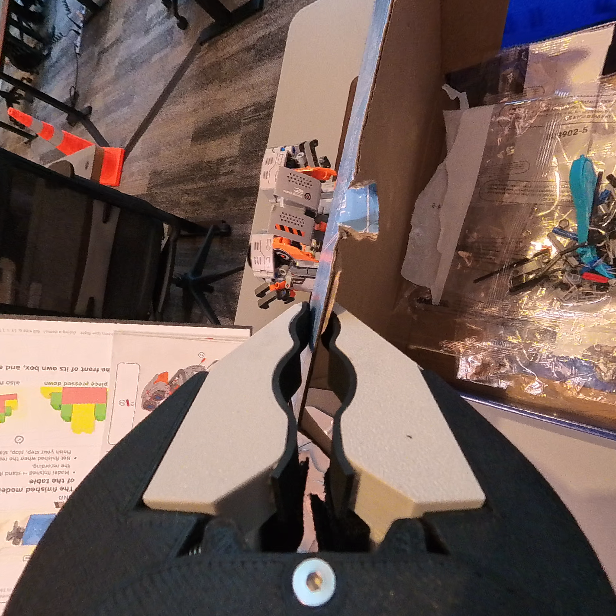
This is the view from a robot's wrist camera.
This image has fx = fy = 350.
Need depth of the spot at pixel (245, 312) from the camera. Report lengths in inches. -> approximately 23.7 inches
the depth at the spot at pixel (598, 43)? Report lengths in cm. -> approximately 29.7 centimetres
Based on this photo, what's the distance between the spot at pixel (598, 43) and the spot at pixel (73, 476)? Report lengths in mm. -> approximately 564 millimetres
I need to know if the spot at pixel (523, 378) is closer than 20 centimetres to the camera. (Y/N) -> N
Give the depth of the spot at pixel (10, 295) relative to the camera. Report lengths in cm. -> approximately 102.8 centimetres
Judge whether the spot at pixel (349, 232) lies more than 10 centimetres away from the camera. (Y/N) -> Y
